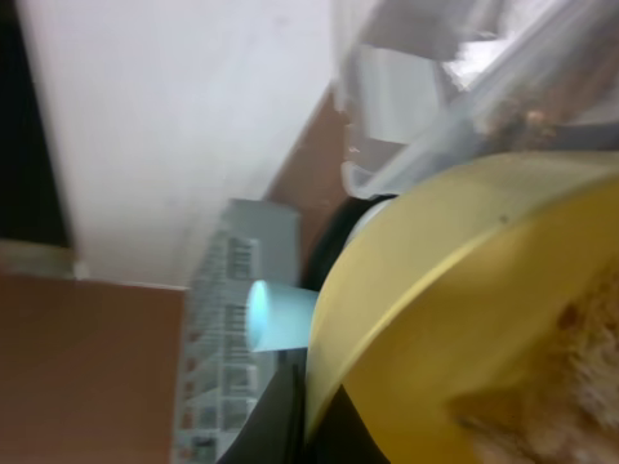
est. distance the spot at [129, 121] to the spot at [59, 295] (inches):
29
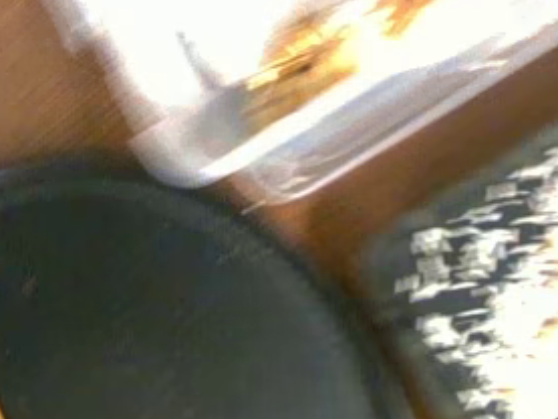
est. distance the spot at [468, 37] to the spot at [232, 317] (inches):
7
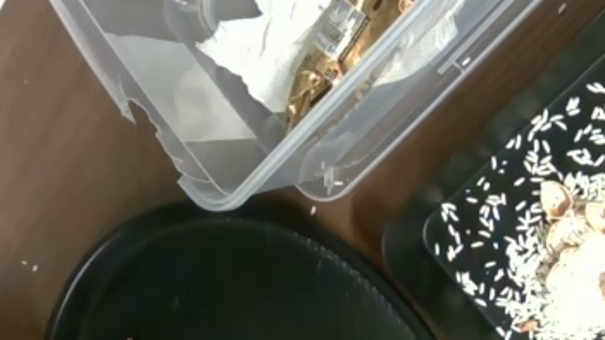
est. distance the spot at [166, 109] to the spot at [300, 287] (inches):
5
